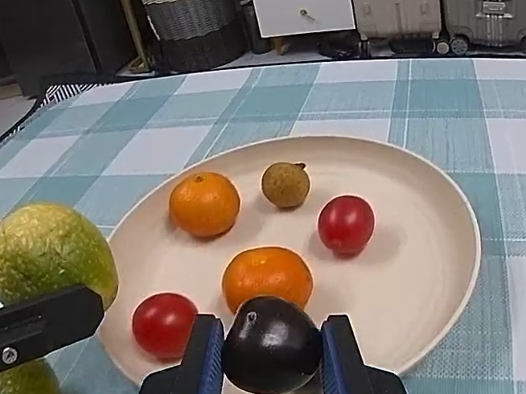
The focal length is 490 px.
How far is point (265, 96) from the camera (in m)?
0.463
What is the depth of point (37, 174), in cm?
44.3
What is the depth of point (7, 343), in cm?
12.8
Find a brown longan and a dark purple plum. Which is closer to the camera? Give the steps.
Brown longan: at (285, 184), depth ≈ 29.6 cm
Dark purple plum: at (272, 346), depth ≈ 12.2 cm
Depths: 12.2 < 29.6
Closer: dark purple plum
